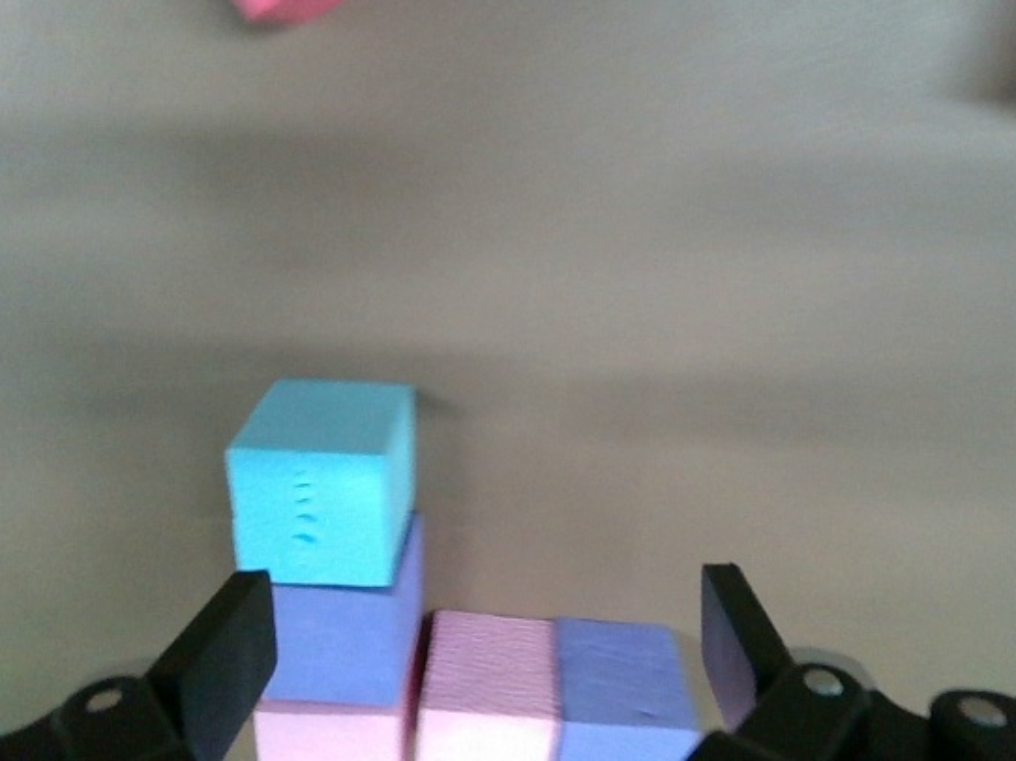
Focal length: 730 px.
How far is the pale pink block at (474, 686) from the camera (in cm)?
32.9
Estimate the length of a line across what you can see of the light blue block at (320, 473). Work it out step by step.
Actual size ≈ 8.3 cm
Endpoints: (317, 583), (323, 381)
Size in the image = √((323 - 317)² + (583 - 381)²) = 202 px
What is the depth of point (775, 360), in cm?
32.0
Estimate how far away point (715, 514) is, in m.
0.346
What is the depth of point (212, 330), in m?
0.314
